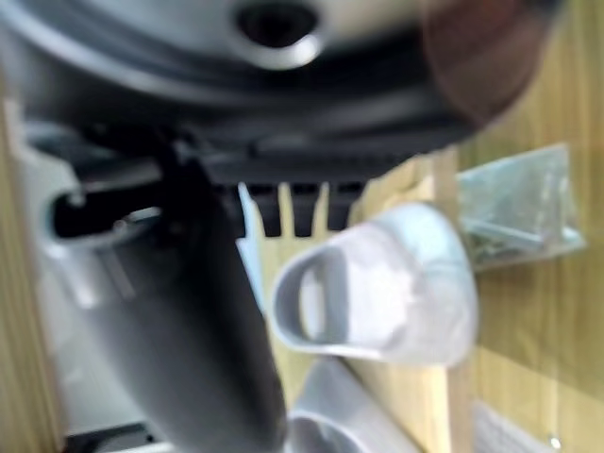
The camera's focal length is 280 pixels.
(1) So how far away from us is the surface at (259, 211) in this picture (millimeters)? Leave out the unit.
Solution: 135
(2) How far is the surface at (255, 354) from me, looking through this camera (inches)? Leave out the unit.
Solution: 2.9
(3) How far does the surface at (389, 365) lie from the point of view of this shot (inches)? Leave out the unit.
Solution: 7.2
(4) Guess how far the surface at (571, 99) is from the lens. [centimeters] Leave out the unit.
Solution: 21.8
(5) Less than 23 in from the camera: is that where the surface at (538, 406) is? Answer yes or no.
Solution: Yes.
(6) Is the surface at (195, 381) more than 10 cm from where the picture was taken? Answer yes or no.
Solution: No.
